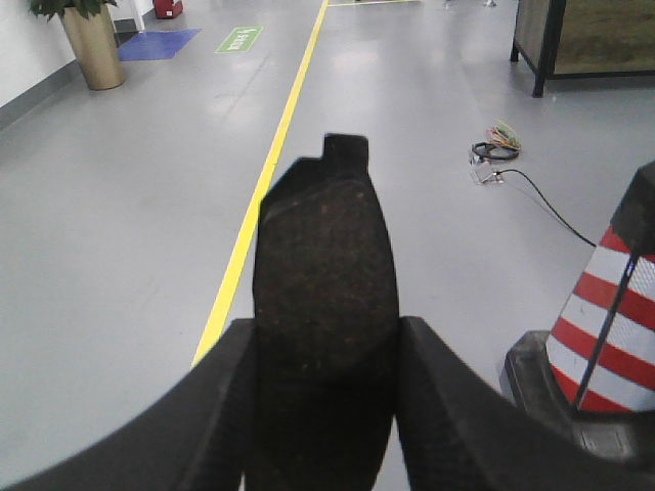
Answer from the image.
**Tell me the distance from the camera to pixel [318, 67].**
3.46 m

**Pixel [203, 306]: more than 2 m from the lens or not?**
No

**how about pixel [515, 437], is it farther than 0.03 m from the camera**
Yes

**Is pixel [110, 114] or is pixel [445, 452] the farther one from the camera?**
Pixel [110, 114]

**Does pixel [469, 272] appear closer to the camera than pixel [250, 159] in this picture?**
Yes

**Judging from the image, how far is pixel [515, 437] from pixel [318, 67]?**
3.58 m

**need distance pixel [110, 114] to pixel [445, 452]**
3.32 m

